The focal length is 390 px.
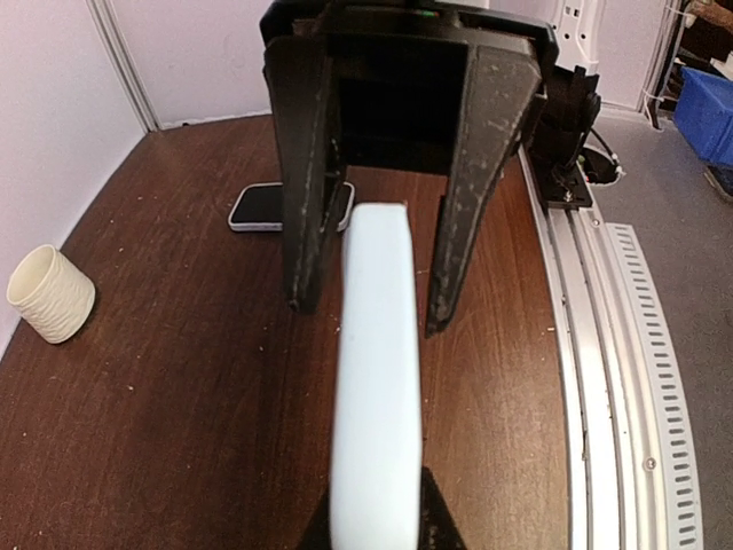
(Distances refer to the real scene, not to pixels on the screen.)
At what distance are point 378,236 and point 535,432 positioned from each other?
0.276 m

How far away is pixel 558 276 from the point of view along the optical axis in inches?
14.61

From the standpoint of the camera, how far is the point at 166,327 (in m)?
0.373

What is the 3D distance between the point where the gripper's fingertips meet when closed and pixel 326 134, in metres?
0.100

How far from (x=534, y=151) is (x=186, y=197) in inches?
19.30

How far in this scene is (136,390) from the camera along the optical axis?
1.083 feet

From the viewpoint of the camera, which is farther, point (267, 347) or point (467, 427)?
point (267, 347)

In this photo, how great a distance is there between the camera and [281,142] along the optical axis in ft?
0.321

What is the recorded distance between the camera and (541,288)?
1.185 feet

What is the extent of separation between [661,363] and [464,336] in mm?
200

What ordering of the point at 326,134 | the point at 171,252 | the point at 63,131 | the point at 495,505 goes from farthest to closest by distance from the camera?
the point at 63,131 → the point at 171,252 → the point at 495,505 → the point at 326,134

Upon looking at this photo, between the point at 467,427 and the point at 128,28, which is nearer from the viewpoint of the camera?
the point at 467,427

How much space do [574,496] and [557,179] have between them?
35.9 cm

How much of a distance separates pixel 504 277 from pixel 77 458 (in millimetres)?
480

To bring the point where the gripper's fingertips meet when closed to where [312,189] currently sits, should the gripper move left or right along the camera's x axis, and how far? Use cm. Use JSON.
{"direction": "left", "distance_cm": 1.8}

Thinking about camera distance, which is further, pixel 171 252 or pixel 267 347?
pixel 171 252

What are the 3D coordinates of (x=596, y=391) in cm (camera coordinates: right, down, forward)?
(19.1, 9.1, 29.1)

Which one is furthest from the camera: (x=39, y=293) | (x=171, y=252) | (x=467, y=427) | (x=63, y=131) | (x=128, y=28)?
(x=128, y=28)

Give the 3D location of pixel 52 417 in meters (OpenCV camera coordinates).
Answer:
(-0.367, 0.147, 0.312)

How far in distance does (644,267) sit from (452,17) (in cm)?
38.3

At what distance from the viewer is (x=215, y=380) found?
0.332 meters

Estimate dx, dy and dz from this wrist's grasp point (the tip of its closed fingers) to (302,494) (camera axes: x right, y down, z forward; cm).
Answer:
(-5.9, 10.9, 17.5)

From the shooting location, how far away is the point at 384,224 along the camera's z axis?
73 millimetres

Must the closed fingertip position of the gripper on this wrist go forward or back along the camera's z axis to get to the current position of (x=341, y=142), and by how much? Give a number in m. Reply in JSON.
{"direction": "forward", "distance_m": 0.048}

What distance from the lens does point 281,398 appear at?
0.318 meters

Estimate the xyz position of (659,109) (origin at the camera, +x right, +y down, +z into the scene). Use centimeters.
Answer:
(56.5, -35.5, 57.3)

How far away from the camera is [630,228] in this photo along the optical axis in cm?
39.6
